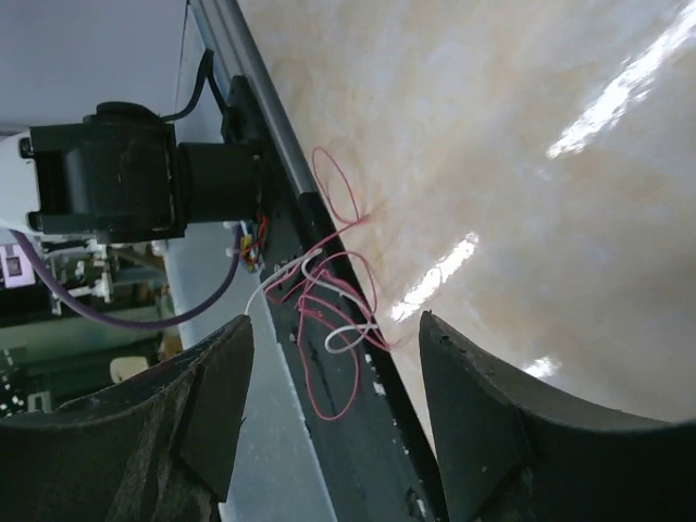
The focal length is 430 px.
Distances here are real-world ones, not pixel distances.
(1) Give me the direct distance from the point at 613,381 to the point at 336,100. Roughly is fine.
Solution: About 21 cm.
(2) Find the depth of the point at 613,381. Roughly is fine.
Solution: That's 13 cm.
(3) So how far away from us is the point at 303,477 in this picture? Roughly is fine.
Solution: That's 36 cm.
